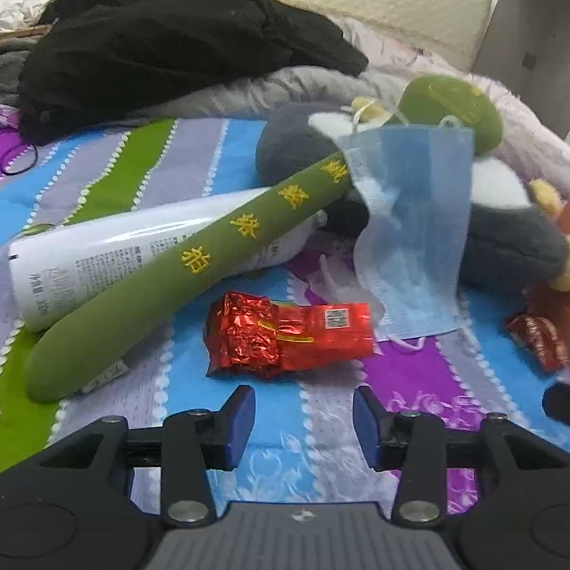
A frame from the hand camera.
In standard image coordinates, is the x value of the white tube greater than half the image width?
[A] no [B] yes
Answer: A
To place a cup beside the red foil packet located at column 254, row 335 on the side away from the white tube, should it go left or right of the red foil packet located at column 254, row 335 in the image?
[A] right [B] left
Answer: A
